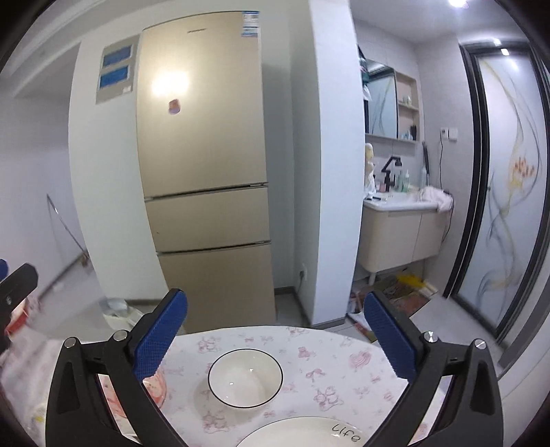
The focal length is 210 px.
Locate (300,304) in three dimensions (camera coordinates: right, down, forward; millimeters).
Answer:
(193, 534, 1440)

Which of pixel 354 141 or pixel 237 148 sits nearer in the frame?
pixel 237 148

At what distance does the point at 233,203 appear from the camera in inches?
31.93

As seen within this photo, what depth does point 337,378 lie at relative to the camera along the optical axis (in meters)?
0.30

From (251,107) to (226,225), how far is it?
1.560 feet

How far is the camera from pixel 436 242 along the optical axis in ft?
3.94

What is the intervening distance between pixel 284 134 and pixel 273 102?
0.731 ft

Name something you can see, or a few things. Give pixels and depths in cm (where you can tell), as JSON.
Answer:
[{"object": "bathroom vanity", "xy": [400, 234], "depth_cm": 109.1}, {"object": "pink bowl", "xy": [155, 387]}, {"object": "white plate", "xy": [303, 432]}, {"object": "white bowl", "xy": [245, 377], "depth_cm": 30.5}]

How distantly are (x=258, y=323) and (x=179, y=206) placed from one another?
28.28 inches

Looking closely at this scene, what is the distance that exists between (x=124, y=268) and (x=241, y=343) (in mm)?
1432

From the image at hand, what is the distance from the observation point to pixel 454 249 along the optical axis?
1.21m

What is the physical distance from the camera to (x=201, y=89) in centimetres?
63.2

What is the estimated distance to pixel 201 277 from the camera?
89.5 centimetres

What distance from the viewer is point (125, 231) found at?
48.69 inches

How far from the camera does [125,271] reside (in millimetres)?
1336

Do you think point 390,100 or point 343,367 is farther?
point 390,100

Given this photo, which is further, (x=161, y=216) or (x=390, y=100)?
(x=390, y=100)

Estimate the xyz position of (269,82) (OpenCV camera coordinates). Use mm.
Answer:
(-29, -928, 1101)
